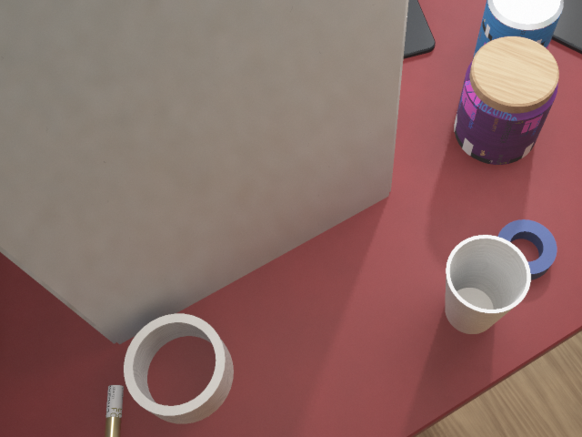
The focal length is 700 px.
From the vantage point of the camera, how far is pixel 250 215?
0.615 m

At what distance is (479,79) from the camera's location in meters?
0.660

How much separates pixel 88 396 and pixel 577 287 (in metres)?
0.486

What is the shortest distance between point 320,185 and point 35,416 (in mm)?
352

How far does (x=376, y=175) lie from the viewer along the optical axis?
0.681 m

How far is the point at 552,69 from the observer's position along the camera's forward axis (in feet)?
2.156

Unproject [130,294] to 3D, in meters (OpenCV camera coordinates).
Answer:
(-0.141, 0.067, 0.622)

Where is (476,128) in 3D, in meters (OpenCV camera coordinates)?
(0.185, -0.089, 0.700)

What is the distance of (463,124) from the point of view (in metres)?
0.719

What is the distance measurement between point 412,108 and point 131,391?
0.421 metres

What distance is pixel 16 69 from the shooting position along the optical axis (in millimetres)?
354

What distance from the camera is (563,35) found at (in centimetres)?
79.7

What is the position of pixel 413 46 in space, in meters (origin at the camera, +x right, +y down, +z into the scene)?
(0.141, -0.197, 0.808)

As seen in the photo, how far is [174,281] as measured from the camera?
64.6 centimetres

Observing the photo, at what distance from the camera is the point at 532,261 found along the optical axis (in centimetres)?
67.8

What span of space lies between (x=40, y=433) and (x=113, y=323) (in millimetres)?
130

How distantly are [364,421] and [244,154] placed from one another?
0.283 meters

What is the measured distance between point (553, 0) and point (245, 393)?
0.488 metres
